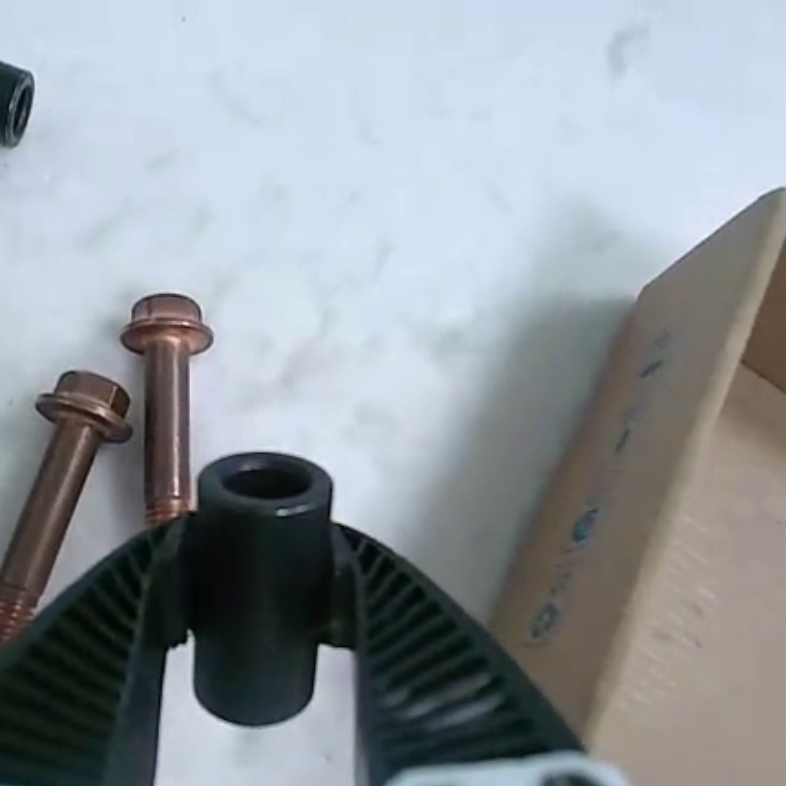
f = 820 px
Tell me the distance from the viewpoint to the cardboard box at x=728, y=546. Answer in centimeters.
22.1 cm.
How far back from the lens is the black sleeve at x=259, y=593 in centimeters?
12.0 cm.
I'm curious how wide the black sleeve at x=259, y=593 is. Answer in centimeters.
2.3 cm.
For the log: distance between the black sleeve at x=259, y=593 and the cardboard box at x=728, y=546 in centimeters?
15.6 cm.
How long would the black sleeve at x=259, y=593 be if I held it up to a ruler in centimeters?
4.2 cm.
